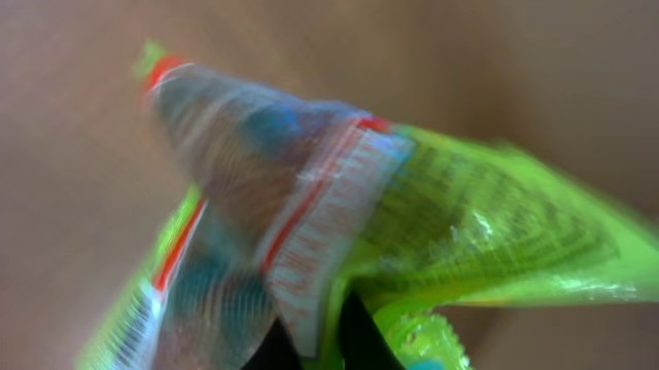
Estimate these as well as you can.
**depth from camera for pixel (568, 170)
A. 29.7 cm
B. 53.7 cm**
B

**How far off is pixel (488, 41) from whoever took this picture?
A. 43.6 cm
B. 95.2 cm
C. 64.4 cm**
A

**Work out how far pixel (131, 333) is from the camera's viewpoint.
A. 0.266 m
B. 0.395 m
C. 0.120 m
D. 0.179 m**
A

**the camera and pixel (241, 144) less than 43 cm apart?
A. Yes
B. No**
A

